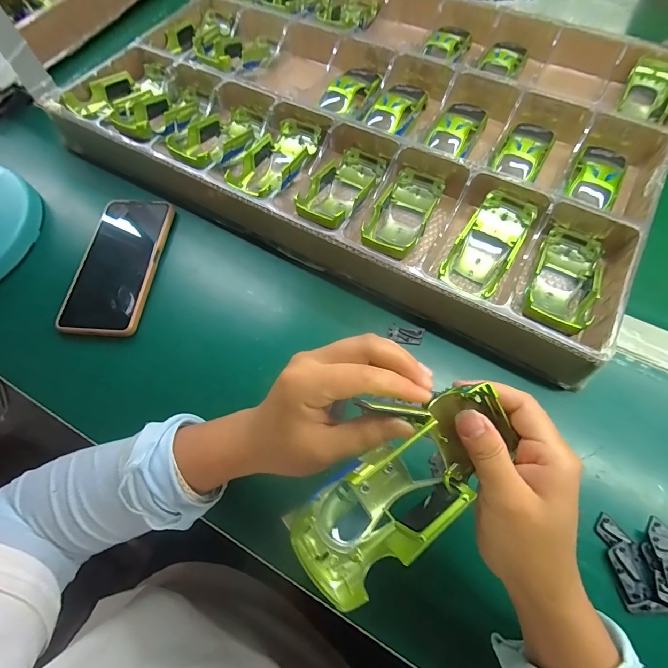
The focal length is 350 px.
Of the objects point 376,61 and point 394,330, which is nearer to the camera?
point 394,330

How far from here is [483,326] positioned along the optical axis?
30.7cm

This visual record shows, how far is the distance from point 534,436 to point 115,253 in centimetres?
52.9

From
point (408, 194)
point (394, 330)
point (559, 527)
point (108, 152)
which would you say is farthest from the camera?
point (108, 152)

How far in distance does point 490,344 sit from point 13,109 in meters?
0.70

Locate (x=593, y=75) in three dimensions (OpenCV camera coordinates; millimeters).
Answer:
(337, -336, 458)

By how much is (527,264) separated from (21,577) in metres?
0.44

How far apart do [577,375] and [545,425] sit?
137 mm

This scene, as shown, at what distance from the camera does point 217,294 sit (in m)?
0.36

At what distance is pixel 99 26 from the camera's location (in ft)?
1.90

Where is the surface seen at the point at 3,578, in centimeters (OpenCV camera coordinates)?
(-18.8, 13.9, 20.1)

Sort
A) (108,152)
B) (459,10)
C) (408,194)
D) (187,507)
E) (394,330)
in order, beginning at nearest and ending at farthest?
(187,507)
(394,330)
(408,194)
(108,152)
(459,10)

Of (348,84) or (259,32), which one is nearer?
(348,84)

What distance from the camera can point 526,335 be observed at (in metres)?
0.29

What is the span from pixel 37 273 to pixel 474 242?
0.48 m

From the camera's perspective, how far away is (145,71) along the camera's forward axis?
474mm

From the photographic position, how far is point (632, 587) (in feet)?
0.82

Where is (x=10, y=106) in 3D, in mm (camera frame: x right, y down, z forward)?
(-456, -320, 498)

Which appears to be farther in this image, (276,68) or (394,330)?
(276,68)

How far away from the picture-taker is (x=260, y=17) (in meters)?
0.52

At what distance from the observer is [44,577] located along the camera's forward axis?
22.2cm

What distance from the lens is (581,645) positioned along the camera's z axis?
178mm

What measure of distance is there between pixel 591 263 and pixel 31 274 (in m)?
0.59
